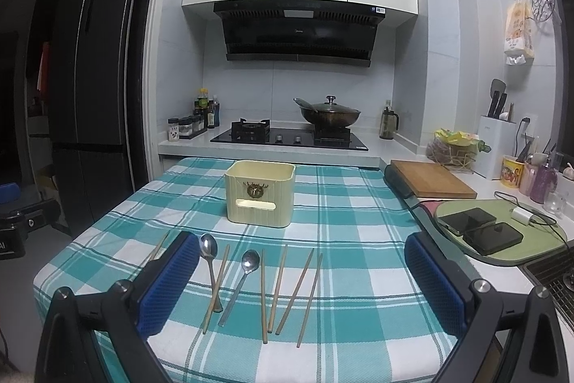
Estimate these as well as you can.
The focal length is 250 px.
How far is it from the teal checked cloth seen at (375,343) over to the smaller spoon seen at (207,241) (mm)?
371 mm.
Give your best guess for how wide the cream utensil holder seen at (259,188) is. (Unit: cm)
16.1 cm.
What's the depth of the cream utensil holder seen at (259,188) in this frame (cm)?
55.9 cm.
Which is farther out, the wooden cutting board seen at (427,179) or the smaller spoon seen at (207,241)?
The wooden cutting board.
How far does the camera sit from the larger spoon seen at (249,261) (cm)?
43.4 cm.
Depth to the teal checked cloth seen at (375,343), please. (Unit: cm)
27.3 cm.
